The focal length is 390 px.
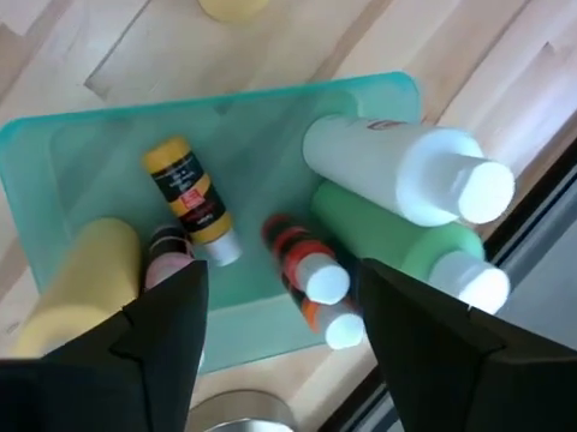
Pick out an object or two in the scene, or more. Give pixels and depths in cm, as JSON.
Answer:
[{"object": "small yellow bottle", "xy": [192, 197], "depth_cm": 26.3}, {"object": "green bottle", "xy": [415, 245], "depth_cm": 20.5}, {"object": "white bottle", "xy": [400, 168], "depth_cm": 18.4}]

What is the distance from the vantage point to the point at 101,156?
0.880 feet

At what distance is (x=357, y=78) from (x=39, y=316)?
0.266 meters

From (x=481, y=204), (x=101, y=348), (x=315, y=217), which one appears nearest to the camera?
(x=101, y=348)

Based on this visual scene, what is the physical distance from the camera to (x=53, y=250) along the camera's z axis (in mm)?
275

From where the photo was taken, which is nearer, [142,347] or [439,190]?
[142,347]

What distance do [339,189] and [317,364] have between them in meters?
0.185

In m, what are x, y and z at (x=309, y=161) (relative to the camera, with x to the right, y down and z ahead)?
(0.016, -0.043, 0.308)

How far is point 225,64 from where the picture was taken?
27.8 cm

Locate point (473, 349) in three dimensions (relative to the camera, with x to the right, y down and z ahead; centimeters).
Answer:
(2.9, 2.1, 6.5)

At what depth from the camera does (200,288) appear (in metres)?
0.090

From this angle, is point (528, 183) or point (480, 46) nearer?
point (480, 46)

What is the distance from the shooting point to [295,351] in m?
0.368

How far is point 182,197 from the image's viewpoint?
0.856 feet

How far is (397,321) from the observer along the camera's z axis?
0.287 ft

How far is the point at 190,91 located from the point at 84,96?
7.2 cm

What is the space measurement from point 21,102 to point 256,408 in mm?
307

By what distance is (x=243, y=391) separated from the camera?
361mm
